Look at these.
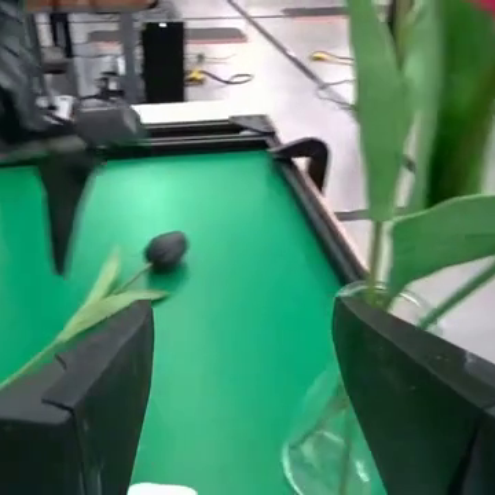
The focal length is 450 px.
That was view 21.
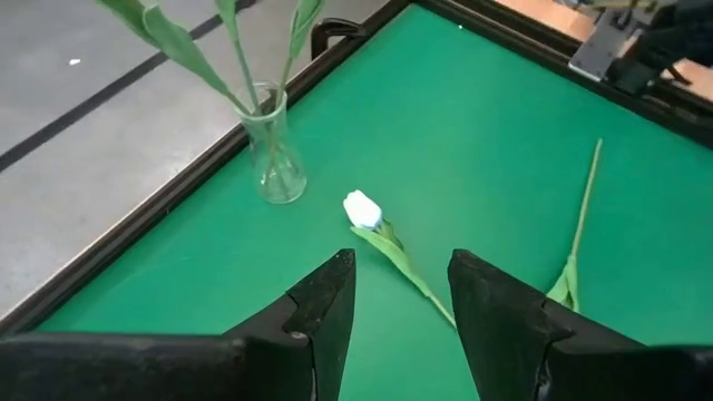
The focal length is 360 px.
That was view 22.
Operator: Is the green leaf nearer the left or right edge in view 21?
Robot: right
